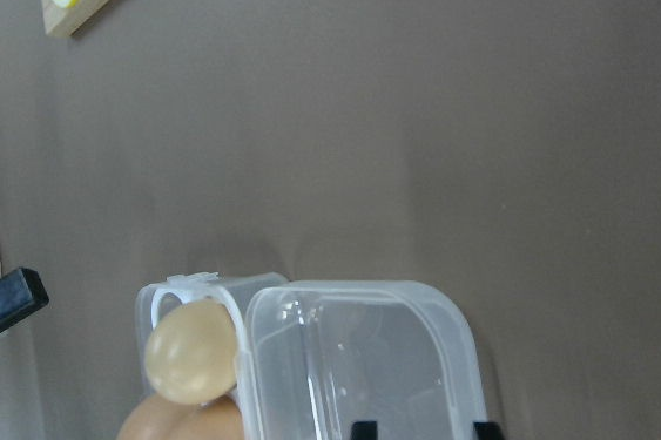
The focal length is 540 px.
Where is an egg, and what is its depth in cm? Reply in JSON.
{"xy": [191, 346], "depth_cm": 22.2}
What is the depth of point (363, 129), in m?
0.218
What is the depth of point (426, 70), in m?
0.194
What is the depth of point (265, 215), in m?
0.269
